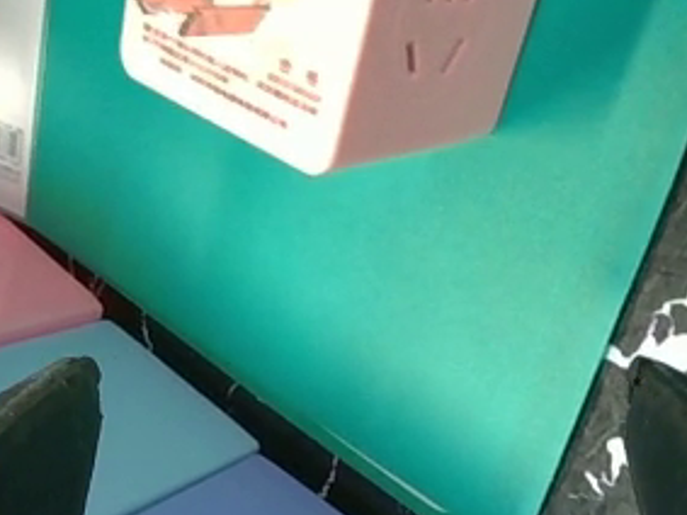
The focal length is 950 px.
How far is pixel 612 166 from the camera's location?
199 millimetres

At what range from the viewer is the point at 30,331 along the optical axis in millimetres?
283

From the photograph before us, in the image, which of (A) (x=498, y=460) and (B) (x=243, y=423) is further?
(B) (x=243, y=423)

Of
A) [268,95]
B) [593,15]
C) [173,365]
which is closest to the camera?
[268,95]

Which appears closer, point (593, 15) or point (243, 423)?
point (593, 15)

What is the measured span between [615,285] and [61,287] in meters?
0.180

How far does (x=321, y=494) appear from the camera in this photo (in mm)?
265

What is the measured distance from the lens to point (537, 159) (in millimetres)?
209

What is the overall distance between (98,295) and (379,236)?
0.119m

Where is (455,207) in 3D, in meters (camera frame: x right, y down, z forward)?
(0.026, -0.012, 0.223)

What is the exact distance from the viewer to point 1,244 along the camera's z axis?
1.045 feet

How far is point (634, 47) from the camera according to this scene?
19.1cm

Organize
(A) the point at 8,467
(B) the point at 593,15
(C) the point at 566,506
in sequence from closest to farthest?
(A) the point at 8,467, (B) the point at 593,15, (C) the point at 566,506

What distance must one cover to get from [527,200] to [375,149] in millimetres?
50

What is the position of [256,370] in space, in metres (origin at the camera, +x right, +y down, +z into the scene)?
(-0.025, 0.032, 0.272)

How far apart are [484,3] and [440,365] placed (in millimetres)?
90

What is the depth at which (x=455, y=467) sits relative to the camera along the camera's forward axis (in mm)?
235

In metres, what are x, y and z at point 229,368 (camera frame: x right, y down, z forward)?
(-0.033, 0.032, 0.279)

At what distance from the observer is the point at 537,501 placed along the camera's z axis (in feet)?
0.729

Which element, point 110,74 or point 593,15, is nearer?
point 593,15

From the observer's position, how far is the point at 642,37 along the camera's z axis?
190 mm

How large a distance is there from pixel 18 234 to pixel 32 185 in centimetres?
1.8

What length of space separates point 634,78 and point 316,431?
128mm
